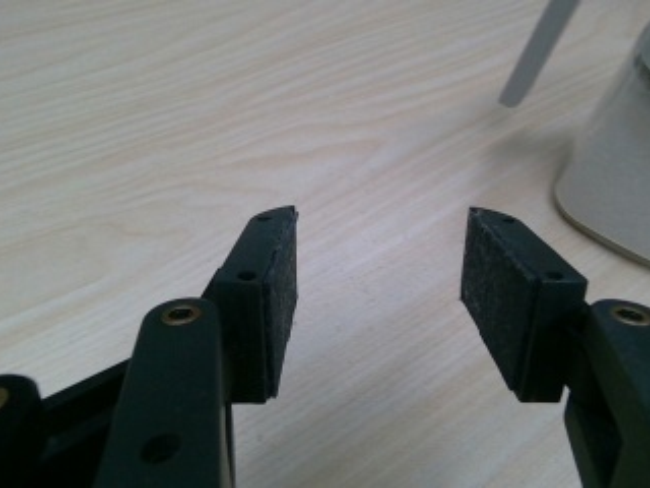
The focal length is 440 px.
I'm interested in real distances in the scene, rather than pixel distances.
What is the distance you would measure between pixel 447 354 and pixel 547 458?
0.041 metres

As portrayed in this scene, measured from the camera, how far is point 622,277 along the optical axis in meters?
0.164

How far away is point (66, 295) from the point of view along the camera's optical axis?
6.10 inches

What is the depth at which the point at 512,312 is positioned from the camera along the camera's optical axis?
0.268ft

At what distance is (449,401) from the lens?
0.137 m

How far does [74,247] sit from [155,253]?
0.097 ft

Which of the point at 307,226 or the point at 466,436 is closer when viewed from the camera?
the point at 466,436

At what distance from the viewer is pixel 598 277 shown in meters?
0.163

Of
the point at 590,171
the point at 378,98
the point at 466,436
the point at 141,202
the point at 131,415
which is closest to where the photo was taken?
the point at 131,415

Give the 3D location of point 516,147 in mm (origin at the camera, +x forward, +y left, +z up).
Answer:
(204, -92, 46)

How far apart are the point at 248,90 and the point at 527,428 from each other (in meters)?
0.189

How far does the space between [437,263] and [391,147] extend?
0.211 ft

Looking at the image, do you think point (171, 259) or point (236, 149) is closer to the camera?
point (171, 259)

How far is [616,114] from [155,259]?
0.556 ft

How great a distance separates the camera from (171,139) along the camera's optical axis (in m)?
0.200

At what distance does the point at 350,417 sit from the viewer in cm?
13.4

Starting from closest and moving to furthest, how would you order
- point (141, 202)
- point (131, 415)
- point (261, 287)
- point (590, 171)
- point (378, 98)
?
point (131, 415)
point (261, 287)
point (590, 171)
point (141, 202)
point (378, 98)

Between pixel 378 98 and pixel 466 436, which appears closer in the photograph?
pixel 466 436

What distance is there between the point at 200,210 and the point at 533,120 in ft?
0.547

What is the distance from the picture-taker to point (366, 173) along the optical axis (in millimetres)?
192

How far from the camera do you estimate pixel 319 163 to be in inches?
7.66

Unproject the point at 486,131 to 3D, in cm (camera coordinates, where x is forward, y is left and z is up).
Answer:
(21.0, -7.9, 5.5)

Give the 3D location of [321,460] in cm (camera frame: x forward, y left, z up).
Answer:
(12.7, 0.1, -6.2)
